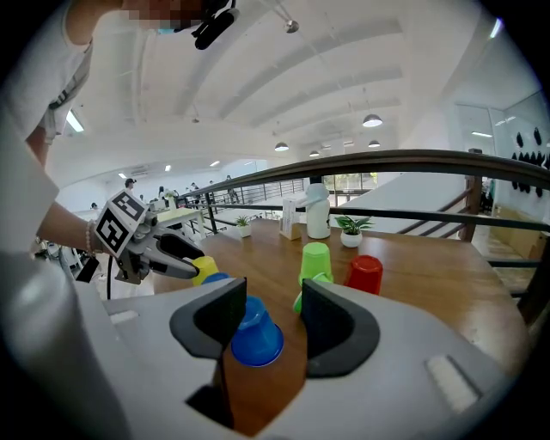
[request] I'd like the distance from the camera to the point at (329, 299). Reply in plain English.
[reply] The point at (329, 299) has a depth from the camera of 72 mm.
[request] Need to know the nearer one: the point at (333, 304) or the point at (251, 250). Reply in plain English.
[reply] In the comparison between the point at (333, 304) and the point at (251, 250), the closer to the camera is the point at (333, 304).
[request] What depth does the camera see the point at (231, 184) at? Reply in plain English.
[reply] From the lens, the point at (231, 184) is about 1027 mm away.
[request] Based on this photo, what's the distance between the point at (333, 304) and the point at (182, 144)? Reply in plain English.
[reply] The estimated distance from the point at (182, 144) to the point at (333, 304) is 4695 mm.
